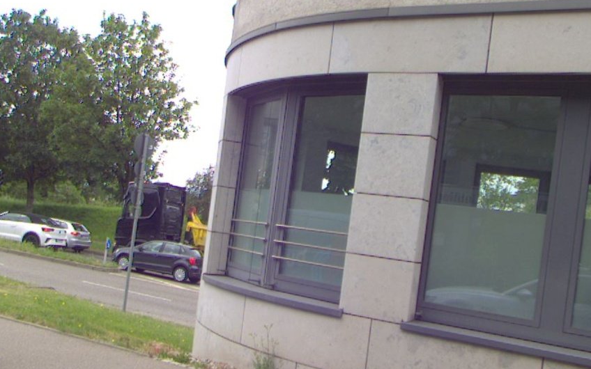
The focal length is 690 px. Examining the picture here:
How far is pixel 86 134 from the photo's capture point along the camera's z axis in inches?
1372

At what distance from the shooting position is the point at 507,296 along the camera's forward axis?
5.51 meters

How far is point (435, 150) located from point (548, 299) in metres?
1.44

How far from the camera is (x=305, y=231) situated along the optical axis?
256 inches

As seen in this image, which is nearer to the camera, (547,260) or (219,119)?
(547,260)

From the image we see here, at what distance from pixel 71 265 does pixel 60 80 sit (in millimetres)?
18884

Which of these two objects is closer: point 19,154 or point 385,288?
point 385,288

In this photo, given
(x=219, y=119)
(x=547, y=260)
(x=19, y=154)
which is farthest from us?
(x=19, y=154)

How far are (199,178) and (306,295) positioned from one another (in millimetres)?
35542

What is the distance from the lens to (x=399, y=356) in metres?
5.60

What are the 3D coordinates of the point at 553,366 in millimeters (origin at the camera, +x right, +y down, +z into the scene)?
(1878, 1288, 5102)

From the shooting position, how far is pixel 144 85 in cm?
3385

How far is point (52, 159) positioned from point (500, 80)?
4239 centimetres

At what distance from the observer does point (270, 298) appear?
629 cm

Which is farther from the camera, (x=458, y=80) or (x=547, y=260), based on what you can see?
(x=458, y=80)

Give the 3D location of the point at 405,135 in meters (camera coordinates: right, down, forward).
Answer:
(0.90, -0.39, 5.80)

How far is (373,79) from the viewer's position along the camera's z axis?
5.98 meters

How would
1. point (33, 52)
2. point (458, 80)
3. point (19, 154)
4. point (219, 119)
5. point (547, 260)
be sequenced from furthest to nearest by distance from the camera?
point (33, 52)
point (19, 154)
point (219, 119)
point (458, 80)
point (547, 260)

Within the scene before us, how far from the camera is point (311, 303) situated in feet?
20.0

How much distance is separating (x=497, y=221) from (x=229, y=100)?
11.1 feet

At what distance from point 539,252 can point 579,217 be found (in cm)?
39

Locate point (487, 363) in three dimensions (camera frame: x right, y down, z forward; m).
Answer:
(1.47, 1.33, 5.31)

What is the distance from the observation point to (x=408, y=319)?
18.4 ft
